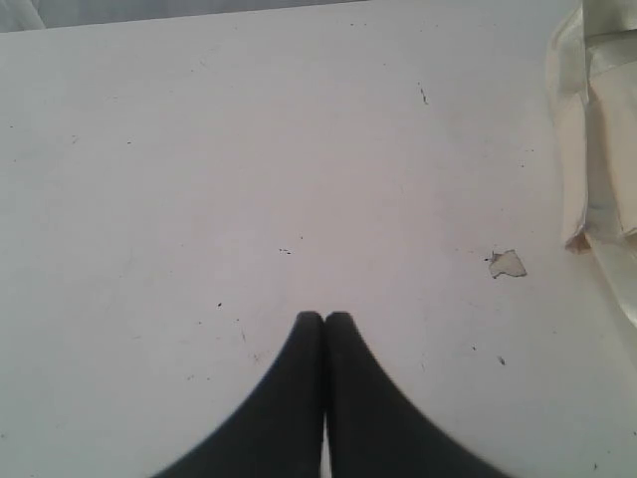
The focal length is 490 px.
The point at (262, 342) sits 26.4 centimeters from the camera.
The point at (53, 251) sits 33.5 centimeters from the camera.
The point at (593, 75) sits 36.0 centimeters from the camera.
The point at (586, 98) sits 33.4 centimeters from the camera.
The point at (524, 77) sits 45.6 centimeters from the camera.
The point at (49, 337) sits 28.2 centimeters from the camera.
